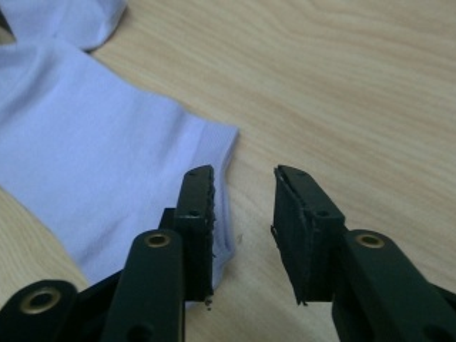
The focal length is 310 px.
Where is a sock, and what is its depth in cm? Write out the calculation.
Position in the image: (84, 143)
Edges: (58, 237), (134, 87)
Span in pixels = sqrt((134 - 58)**2 + (237 - 87)**2) = 168 px
Physical span ~ 8.4 cm
Depth = focal length * physical span / span in pixels = 310 * 8.4 / 168 = 15.5 cm
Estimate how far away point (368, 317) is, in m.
0.055
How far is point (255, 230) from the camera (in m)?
0.131
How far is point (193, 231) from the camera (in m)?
0.073
